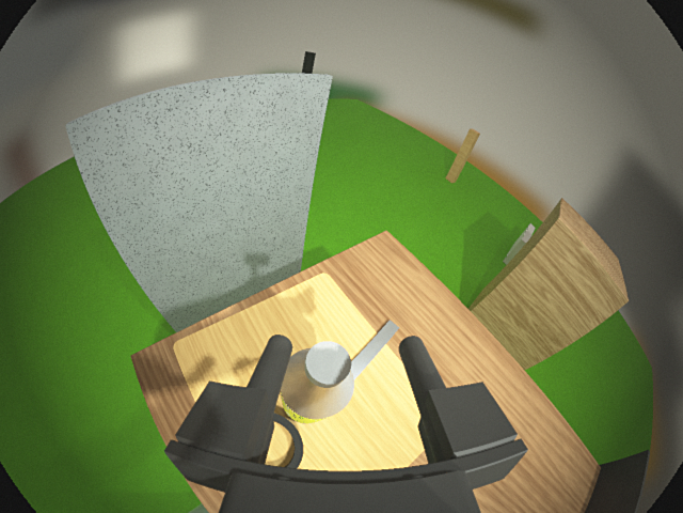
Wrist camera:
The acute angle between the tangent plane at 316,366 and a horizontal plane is 0°.
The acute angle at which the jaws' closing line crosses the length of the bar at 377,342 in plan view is 49°.
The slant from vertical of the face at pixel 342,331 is 90°.
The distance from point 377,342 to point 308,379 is 24.3 cm.
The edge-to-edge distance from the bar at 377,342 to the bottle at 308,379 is 1.5 cm.
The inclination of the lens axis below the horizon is 48°.
